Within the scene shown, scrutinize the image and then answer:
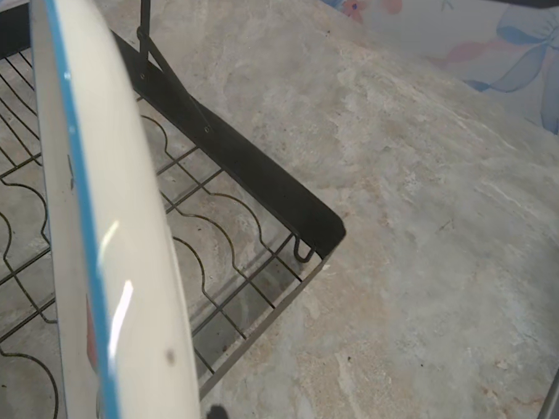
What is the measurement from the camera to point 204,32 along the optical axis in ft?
1.856

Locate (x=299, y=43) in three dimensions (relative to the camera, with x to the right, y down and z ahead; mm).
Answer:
(23, -220, 604)

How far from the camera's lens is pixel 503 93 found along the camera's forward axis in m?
0.679

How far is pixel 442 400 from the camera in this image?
0.368m

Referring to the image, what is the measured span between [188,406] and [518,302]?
446 mm

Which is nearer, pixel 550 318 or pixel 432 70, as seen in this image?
pixel 550 318

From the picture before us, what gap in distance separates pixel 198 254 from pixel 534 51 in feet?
1.736

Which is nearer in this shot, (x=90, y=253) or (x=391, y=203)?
(x=90, y=253)

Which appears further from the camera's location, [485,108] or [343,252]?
[485,108]

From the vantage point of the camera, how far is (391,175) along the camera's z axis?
495 millimetres

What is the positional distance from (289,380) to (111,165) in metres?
0.305

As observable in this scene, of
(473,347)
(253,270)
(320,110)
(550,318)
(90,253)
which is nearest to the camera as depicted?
(90,253)

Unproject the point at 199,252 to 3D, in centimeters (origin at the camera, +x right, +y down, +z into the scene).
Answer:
(-7.1, 3.5, 35.2)

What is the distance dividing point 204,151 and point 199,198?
2.12 inches

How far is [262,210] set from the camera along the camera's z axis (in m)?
0.393

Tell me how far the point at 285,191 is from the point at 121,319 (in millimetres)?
315

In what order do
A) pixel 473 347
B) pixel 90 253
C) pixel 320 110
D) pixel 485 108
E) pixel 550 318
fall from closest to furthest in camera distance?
pixel 90 253, pixel 473 347, pixel 550 318, pixel 320 110, pixel 485 108

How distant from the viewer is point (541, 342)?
42.7cm

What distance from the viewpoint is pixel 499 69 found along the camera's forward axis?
0.664 meters

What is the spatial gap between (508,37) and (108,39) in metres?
0.673

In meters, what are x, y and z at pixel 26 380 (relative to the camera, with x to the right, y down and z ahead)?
(-0.183, 0.118, 0.270)

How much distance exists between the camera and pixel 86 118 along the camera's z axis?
65 millimetres

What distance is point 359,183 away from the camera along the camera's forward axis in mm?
476
